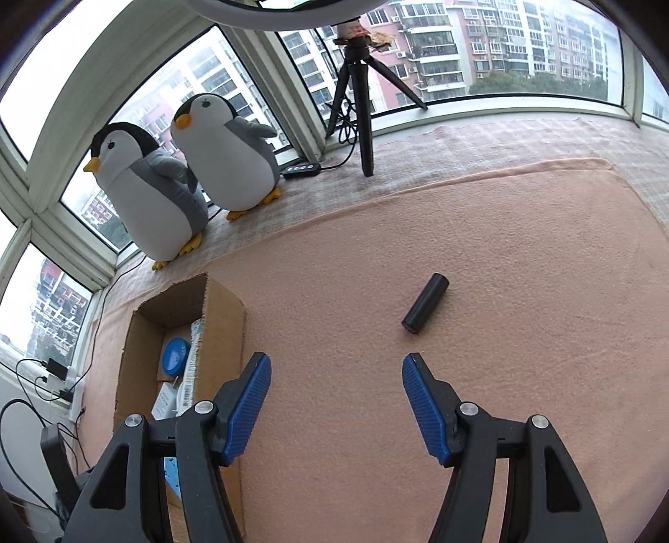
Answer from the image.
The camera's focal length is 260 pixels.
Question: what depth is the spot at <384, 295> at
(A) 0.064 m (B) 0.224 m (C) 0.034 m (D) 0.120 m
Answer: (B) 0.224 m

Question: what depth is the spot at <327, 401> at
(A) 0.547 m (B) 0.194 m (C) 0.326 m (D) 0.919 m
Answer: (B) 0.194 m

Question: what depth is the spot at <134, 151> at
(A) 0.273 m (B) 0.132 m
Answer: (A) 0.273 m

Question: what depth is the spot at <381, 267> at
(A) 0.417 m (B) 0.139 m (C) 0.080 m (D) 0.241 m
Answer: (D) 0.241 m

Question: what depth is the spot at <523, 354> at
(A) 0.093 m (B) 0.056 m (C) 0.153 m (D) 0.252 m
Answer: (C) 0.153 m

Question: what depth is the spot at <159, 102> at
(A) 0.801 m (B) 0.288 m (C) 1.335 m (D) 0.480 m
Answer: (B) 0.288 m

